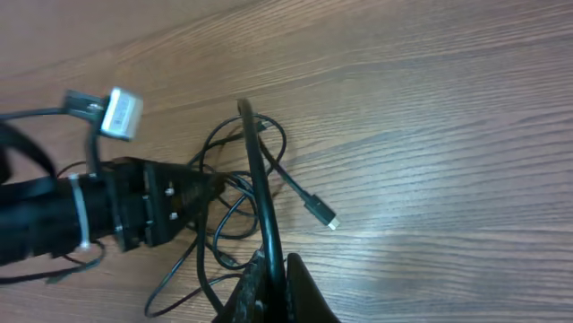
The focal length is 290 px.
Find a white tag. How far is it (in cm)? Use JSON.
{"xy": [121, 113], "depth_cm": 24.0}
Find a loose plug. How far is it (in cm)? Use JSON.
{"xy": [323, 218], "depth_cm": 36.7}
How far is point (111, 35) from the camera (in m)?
0.56
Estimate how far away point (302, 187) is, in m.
0.39
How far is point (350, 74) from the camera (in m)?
0.40
